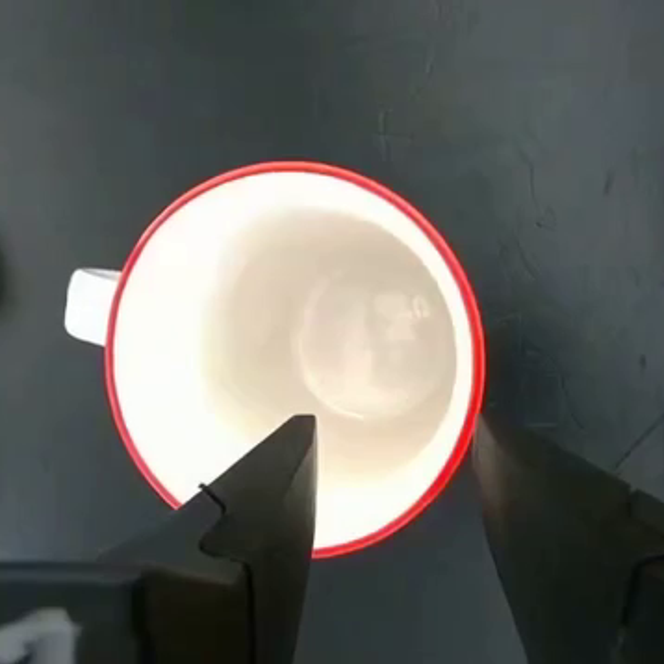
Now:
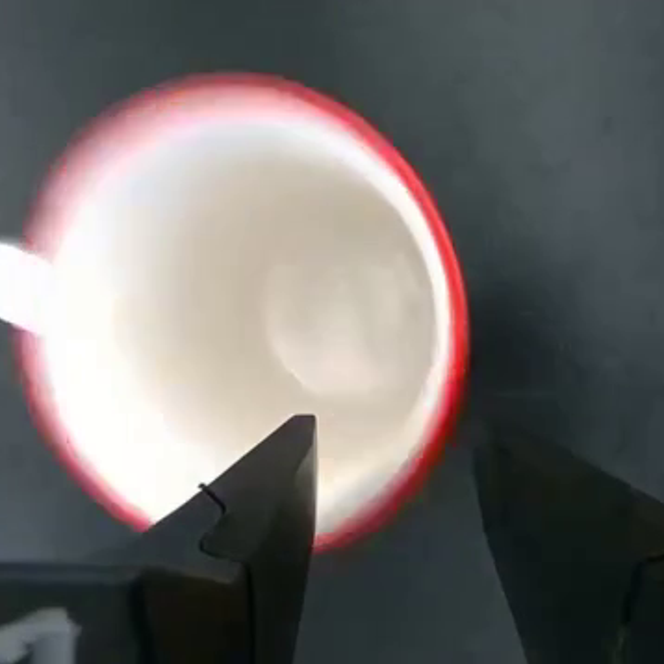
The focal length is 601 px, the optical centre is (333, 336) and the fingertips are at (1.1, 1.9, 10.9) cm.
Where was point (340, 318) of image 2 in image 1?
[366, 347]
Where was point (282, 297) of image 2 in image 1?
[319, 333]
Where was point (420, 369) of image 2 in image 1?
[437, 399]
